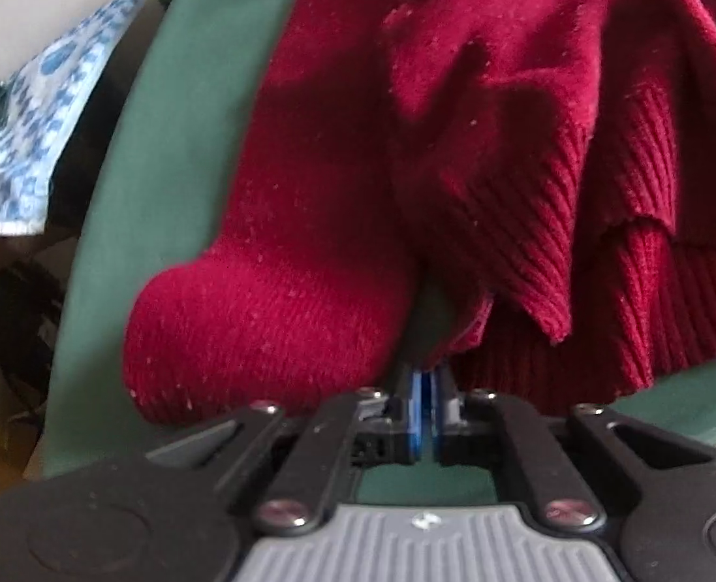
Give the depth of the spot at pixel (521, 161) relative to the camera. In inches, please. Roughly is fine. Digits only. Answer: 6
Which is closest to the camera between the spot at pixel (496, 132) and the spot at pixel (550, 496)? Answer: spot at pixel (550, 496)
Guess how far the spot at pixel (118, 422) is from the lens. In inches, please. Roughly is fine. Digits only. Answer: 8
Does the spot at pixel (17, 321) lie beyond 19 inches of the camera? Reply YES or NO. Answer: YES
